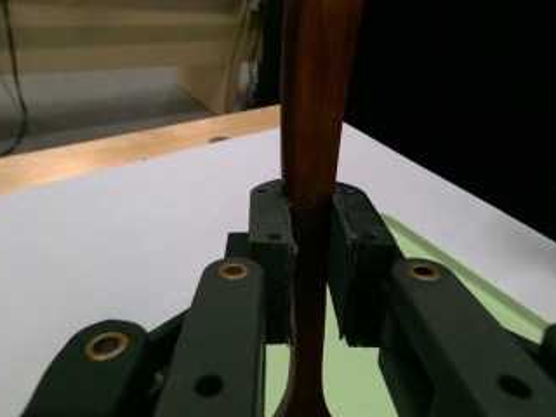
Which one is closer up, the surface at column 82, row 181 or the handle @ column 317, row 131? The handle @ column 317, row 131.
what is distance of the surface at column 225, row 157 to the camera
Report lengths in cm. 53 cm.
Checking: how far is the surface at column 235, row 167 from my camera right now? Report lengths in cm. 52 cm.
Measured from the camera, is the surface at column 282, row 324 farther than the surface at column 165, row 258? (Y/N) N.
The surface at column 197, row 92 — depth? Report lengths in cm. 214 cm.
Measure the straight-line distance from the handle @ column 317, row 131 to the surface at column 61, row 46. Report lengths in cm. 158 cm.
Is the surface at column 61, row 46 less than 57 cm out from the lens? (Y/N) N.
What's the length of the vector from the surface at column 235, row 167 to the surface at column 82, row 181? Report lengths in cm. 19 cm.
